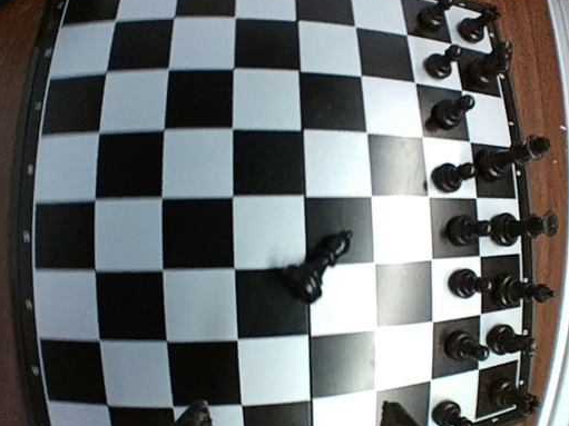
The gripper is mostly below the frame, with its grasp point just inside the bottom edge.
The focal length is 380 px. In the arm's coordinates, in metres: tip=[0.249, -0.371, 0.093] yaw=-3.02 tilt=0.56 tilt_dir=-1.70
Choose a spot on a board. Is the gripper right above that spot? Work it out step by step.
Board: at (227, 112)
Spot straight below the gripper: (272, 362)
Error right in the image ≈ -0.023 m
Error up in the image ≈ 0.113 m
Image right, in the arm's axes = (cos(yaw), sin(yaw)) = (cos(-3.02), sin(-3.02)) = (-0.993, -0.121)
Image up, in the arm's axes = (-sin(yaw), cos(yaw)) = (0.121, -0.993)
Move = error right × image right + error up × image up = -0.023 × (-0.993, -0.121) + 0.113 × (0.121, -0.993) = (0.037, -0.109) m
New position = tip + move = (0.249, -0.371) + (0.037, -0.109) = (0.286, -0.480) m
Distance to move = √(0.037² + (-0.109)²) = 0.115 m
Lined up (within 0.02 m)? 0.115 ≥ 0.02, so no
